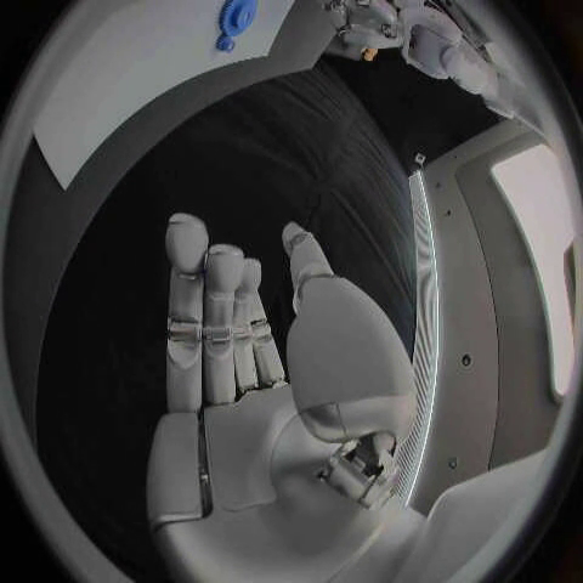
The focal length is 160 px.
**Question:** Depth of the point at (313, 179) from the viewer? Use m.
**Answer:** 0.822

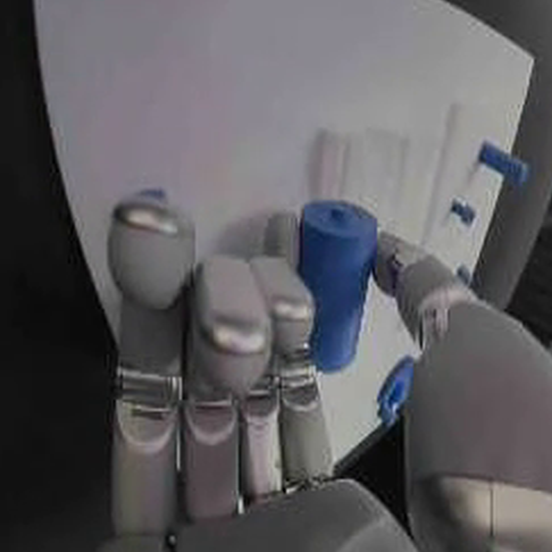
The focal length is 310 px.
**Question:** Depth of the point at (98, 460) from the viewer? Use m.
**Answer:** 0.148

